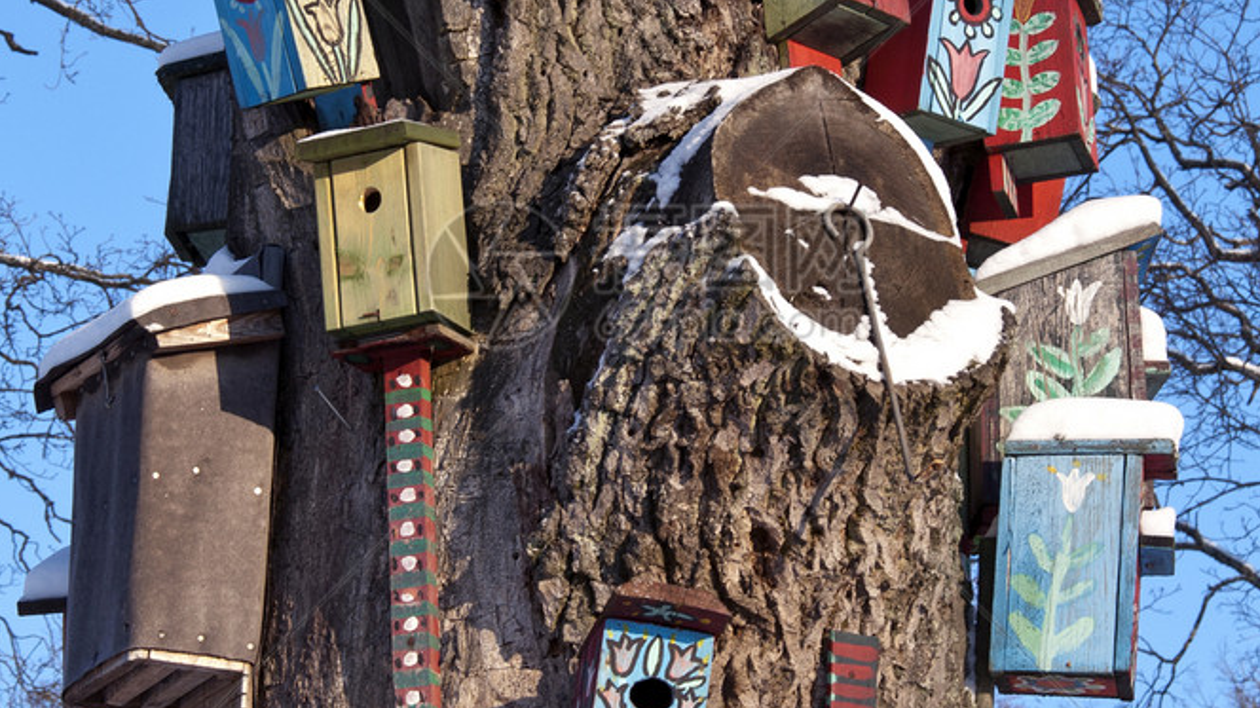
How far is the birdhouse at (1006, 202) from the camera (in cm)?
365.6
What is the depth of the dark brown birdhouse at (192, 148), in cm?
362.1
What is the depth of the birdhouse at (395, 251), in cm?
287.7
